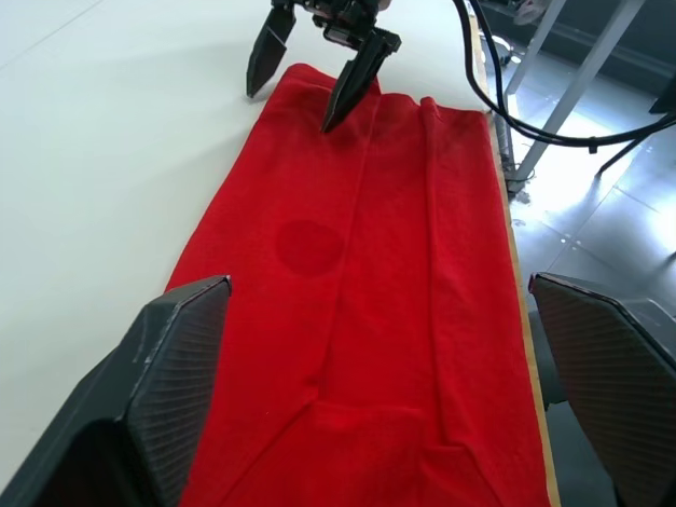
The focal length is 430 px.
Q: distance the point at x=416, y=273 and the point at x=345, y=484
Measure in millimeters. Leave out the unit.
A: 122
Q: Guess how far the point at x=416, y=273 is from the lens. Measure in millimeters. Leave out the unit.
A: 249
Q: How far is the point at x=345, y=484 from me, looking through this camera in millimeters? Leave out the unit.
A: 168
